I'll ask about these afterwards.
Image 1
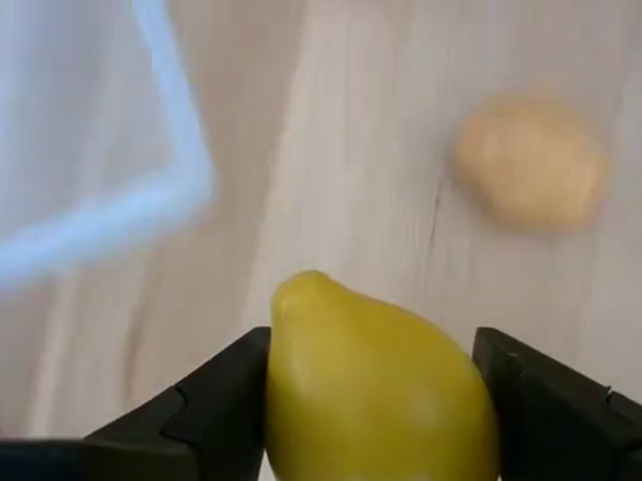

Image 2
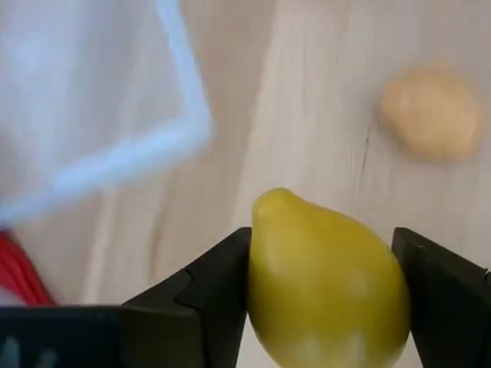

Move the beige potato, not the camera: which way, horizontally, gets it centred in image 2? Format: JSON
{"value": "left"}

